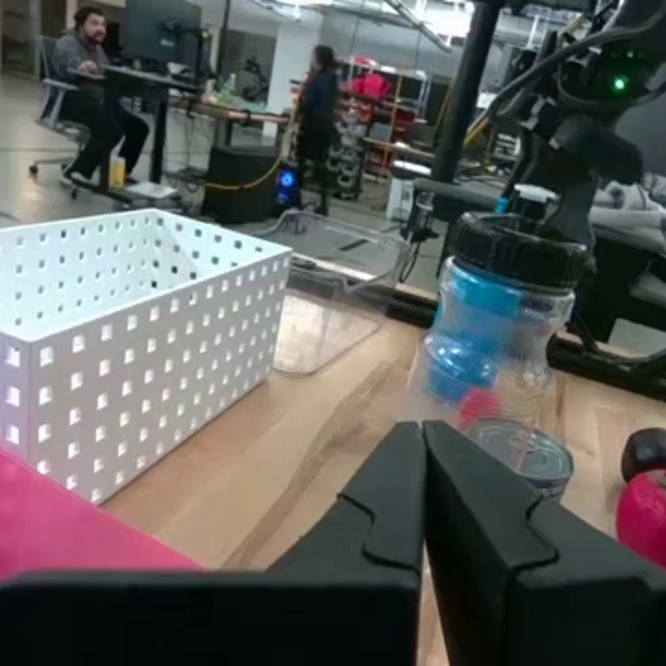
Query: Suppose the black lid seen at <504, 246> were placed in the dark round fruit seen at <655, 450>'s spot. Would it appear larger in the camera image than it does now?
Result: no
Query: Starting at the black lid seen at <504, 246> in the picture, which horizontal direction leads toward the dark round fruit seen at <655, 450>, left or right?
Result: right
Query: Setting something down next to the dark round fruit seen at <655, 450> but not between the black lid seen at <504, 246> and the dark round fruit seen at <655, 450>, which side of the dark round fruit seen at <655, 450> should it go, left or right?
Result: right
